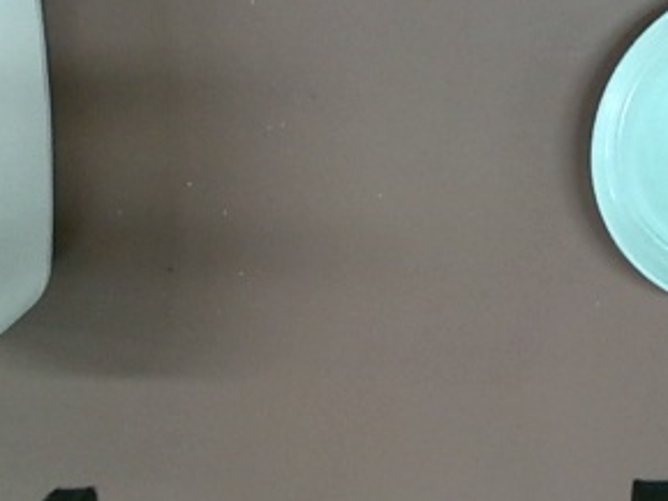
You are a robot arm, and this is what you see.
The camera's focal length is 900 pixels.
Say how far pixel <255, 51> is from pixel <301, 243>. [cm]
12.0
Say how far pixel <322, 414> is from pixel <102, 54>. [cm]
26.3
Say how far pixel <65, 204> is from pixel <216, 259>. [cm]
9.7
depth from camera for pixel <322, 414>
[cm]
59.5
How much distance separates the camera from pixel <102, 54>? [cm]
53.2
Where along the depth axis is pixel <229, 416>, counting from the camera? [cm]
60.2
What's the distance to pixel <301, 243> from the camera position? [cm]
55.8
